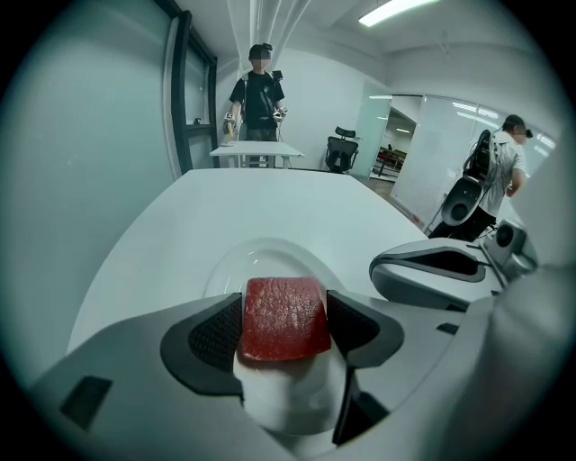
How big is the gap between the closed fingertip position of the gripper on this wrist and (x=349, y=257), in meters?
0.110

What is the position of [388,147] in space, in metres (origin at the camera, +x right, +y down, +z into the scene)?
(2.640, -2.196, 2.836)

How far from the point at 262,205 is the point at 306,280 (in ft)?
0.636

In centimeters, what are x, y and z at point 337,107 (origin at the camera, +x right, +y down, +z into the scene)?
(98.5, -251.2, 216.7)

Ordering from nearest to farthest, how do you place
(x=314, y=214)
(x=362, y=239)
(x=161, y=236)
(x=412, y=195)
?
(x=161, y=236) → (x=362, y=239) → (x=314, y=214) → (x=412, y=195)

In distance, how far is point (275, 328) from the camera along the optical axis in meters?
0.074

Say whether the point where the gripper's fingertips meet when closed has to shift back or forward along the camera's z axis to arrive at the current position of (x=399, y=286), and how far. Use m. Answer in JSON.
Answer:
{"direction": "back", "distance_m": 0.034}

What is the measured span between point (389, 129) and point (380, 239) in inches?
163.07

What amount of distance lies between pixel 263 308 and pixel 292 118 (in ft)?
10.025

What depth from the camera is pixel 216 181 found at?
0.326m

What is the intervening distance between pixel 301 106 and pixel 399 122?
248.3 centimetres

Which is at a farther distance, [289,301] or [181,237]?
[181,237]

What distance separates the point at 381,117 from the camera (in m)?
2.328

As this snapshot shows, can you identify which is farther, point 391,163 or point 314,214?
point 391,163

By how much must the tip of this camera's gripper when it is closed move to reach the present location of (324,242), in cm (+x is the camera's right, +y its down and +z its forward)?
(4.5, -3.4, 9.2)

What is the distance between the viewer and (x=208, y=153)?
55.35 inches

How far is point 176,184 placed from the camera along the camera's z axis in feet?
0.969

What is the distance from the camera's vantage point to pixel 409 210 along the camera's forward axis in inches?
89.92

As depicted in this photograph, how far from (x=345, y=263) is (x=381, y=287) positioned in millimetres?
86

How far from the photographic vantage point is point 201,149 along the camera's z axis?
1.195 metres

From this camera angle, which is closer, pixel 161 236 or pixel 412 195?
pixel 161 236

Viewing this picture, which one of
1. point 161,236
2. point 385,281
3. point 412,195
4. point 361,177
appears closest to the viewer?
point 385,281

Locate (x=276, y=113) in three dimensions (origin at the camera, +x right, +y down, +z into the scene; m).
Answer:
(-0.133, -1.252, 1.214)

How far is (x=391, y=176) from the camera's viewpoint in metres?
4.026

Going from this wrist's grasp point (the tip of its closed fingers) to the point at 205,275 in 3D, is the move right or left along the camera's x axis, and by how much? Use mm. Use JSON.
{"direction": "left", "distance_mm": 102}

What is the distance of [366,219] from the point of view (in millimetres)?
273

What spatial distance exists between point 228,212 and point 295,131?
290.6cm
